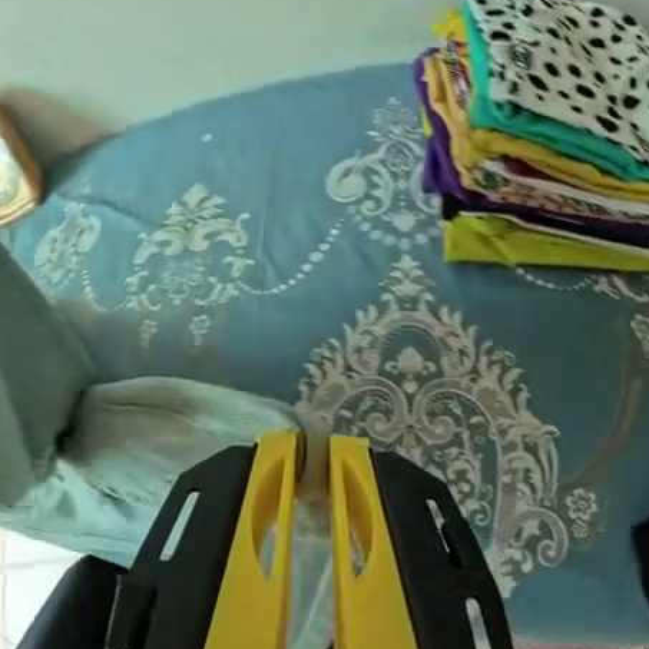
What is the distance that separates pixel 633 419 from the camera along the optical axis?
0.433m

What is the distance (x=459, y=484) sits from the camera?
1.517 feet

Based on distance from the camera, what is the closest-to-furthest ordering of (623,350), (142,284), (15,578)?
(623,350) → (142,284) → (15,578)

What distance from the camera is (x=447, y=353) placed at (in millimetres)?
536

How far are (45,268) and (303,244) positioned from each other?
70.0cm

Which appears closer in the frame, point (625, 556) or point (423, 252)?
point (625, 556)

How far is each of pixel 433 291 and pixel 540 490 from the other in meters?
0.309

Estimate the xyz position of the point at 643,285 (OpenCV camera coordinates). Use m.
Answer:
(0.466, -0.091, 0.495)

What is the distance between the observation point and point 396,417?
0.519 meters

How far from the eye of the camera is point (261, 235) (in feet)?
2.312

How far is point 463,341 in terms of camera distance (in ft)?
1.760

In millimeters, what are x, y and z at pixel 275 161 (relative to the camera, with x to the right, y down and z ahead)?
(-90, -319, 765)

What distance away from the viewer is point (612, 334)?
48.4cm

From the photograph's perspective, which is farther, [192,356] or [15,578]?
[15,578]

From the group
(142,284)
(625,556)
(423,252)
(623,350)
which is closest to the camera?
(625,556)

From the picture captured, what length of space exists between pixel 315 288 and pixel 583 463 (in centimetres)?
45.5

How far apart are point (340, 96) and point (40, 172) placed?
844 mm

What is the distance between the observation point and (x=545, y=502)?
1.391 ft

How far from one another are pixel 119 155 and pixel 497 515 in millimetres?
1134

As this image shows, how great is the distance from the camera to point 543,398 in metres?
0.478

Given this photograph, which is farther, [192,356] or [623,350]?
[192,356]

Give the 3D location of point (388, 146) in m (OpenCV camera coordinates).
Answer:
(0.113, -0.325, 0.708)

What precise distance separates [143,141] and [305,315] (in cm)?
70.5
